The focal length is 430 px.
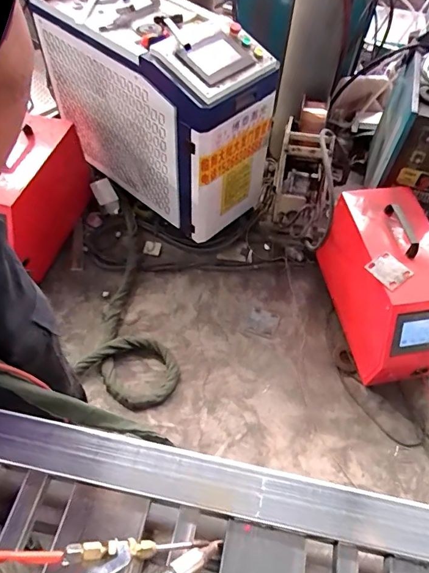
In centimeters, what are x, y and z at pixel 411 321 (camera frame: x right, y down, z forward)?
(57.6, 10.3, 124.1)

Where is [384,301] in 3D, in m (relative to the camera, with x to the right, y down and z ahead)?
(0.505, 0.045, 1.267)

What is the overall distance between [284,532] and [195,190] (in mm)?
1180

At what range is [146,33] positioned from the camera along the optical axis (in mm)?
1314

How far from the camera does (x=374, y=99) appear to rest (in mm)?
2076

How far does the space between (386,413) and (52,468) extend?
1.203 meters

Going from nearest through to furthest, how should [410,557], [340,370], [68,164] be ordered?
[410,557]
[340,370]
[68,164]

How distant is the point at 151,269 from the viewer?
63.99 inches

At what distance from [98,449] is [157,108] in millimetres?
1135

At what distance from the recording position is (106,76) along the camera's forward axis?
1400mm

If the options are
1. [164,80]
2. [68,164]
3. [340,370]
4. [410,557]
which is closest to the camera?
[410,557]

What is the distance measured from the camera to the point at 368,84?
2.083 metres

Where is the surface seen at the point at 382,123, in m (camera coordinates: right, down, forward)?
(0.671, -0.648, 1.697)

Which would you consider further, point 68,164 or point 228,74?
point 68,164

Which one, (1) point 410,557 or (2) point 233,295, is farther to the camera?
(2) point 233,295

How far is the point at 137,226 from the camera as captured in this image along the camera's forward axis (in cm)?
175.1

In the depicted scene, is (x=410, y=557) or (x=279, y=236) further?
(x=279, y=236)

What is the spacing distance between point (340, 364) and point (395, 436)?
0.279m

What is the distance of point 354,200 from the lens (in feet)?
4.661

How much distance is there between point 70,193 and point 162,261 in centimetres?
44.8

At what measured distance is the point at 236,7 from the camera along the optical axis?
2.123 m

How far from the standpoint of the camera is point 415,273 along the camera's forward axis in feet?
4.259

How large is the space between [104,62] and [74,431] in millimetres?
1251
